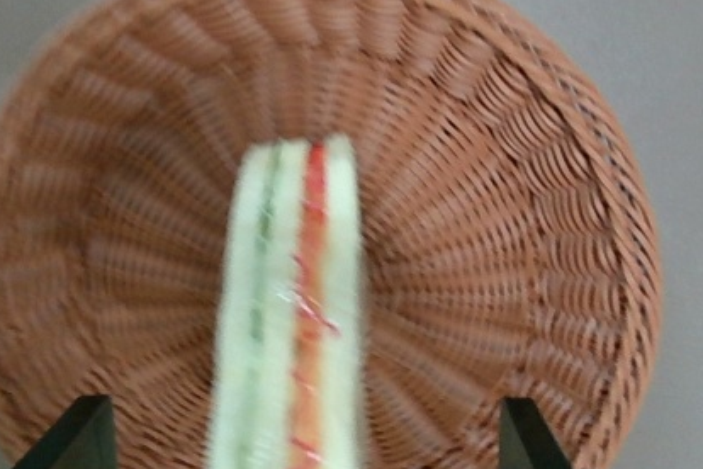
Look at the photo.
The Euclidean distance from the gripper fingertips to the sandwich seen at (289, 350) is 2.5 in.
